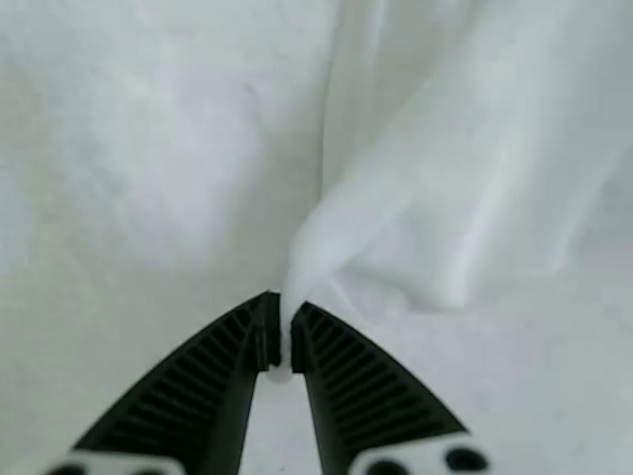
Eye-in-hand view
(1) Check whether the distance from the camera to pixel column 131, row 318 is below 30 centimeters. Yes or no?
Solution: yes
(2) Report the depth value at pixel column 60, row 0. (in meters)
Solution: 0.136 meters
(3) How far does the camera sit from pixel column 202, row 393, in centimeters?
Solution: 9.4 centimeters
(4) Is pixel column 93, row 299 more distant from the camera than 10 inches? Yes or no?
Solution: no
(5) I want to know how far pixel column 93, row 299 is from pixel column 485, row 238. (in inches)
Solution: 4.8 inches
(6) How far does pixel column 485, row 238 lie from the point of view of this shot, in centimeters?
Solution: 13.2 centimeters
